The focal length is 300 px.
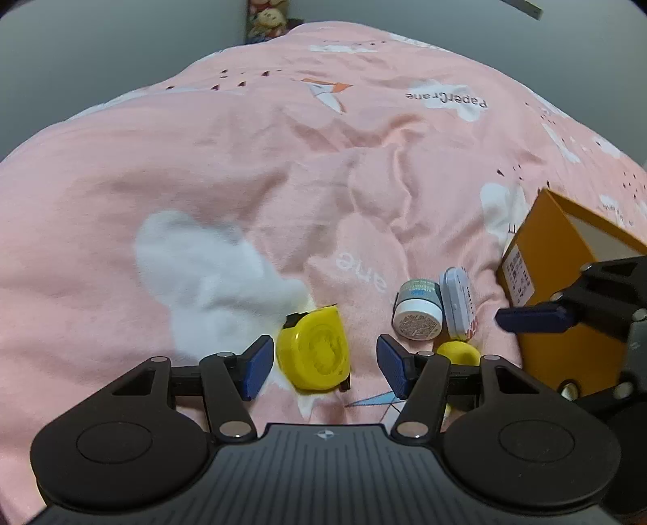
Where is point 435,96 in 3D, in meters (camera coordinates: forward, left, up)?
(0.502, -0.220, 0.346)

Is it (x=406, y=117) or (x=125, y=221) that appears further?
(x=406, y=117)

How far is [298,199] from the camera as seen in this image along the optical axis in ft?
0.728

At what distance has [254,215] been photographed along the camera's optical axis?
0.610ft

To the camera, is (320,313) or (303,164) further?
(303,164)

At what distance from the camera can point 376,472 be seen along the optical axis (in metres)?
0.046

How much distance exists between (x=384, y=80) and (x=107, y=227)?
0.581 m

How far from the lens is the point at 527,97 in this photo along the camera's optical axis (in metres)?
0.763

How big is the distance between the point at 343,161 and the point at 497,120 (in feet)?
1.361

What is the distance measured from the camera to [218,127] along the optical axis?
19.6cm

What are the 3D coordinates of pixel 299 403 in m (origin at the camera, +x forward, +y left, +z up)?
(0.173, 0.016, -0.082)

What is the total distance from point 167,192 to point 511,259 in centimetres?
30.5

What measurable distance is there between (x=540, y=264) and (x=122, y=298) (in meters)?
0.298

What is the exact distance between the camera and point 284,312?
188 mm

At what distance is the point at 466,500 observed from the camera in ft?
0.120

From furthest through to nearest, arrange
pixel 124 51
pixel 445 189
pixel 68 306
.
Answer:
pixel 124 51
pixel 445 189
pixel 68 306

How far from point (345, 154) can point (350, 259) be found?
0.123m

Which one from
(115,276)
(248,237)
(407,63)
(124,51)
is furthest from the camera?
(124,51)

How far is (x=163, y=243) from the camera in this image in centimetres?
13.2

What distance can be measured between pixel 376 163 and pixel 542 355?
0.822 feet

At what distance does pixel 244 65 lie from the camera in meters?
0.446

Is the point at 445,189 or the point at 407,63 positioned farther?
the point at 407,63

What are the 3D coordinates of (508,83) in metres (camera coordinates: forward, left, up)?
(0.795, -0.668, 0.680)
